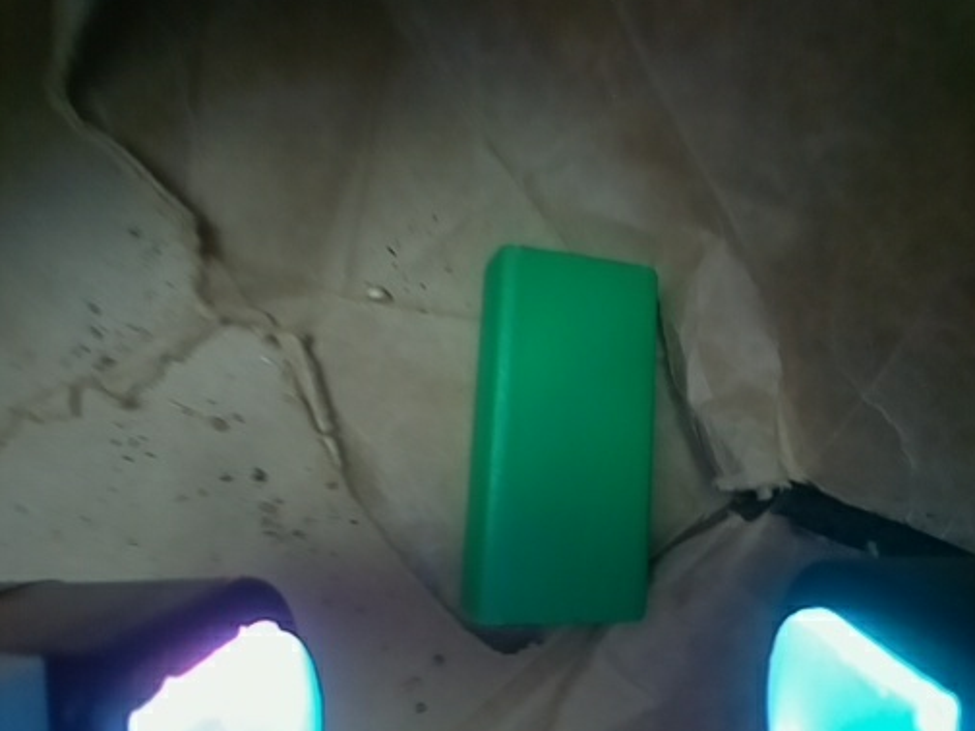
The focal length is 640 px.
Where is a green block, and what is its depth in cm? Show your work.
Position in the image: (558, 534)
Edges: (553, 623), (571, 254)
Size in pixels = √((571 - 553)² + (623 - 254)²) = 369 px
Physical size ≈ 6.9 cm
Distance from the camera = focal length · physical size / size in pixels = 640 · 6.9 / 369 = 12.0 cm
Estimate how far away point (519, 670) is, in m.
0.125
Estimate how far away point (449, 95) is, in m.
0.127
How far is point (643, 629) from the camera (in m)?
0.127
